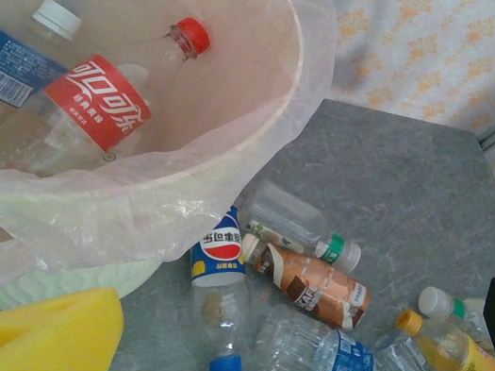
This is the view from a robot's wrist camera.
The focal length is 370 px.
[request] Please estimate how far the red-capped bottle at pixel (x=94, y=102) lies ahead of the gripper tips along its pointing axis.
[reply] About 17 centimetres.
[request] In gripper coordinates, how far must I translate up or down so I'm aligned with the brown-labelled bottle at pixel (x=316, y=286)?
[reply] Down by 24 centimetres.
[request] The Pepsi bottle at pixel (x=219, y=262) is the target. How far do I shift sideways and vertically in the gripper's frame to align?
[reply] Left by 9 centimetres, down by 19 centimetres.
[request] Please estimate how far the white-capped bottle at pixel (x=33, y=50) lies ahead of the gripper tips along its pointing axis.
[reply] About 23 centimetres.
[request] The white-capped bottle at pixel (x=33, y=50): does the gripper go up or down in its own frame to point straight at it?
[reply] Up.
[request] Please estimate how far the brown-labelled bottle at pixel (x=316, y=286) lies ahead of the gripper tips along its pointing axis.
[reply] About 25 centimetres.
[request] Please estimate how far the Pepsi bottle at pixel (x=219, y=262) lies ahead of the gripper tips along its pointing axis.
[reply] About 23 centimetres.
